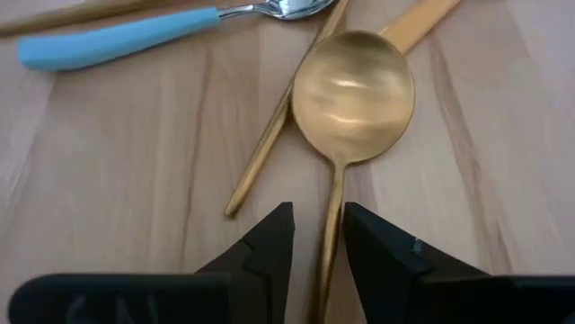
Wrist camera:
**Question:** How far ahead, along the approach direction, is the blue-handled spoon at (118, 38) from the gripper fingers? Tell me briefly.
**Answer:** Estimated 0.05 m.

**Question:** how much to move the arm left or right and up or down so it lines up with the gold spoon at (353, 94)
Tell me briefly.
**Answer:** Jog 0.02 m to the right and 0.04 m up.

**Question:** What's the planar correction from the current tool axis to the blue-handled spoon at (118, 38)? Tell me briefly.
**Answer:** Just 0.09 m to the left and 0.06 m up.

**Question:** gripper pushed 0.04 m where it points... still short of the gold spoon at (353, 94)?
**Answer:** no

